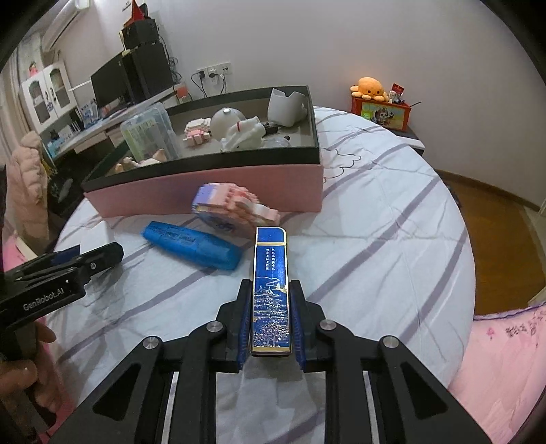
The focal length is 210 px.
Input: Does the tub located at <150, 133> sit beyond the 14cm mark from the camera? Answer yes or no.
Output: yes
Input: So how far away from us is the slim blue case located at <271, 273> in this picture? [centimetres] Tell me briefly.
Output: It's 11.2cm away.
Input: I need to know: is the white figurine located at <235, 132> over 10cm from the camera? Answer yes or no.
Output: yes
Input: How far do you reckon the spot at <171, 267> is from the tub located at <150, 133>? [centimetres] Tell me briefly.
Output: About 17.6cm, straight-line.
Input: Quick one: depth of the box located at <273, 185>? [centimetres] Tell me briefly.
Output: 15.7cm.
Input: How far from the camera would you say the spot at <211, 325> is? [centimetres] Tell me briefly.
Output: 7.5cm from the camera.
